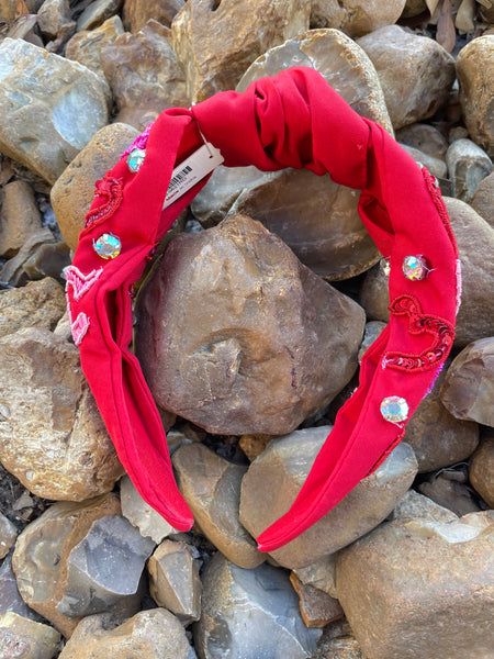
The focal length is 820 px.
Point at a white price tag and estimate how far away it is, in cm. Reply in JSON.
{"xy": [192, 171], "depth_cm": 32.4}
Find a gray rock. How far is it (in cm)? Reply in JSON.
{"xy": [339, 521], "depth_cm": 30.7}
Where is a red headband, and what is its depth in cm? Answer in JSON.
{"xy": [268, 146], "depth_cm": 31.6}
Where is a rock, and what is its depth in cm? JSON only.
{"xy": [243, 333], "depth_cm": 31.5}
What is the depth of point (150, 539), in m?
0.324
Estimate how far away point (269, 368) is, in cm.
31.9
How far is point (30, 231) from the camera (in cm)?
39.9
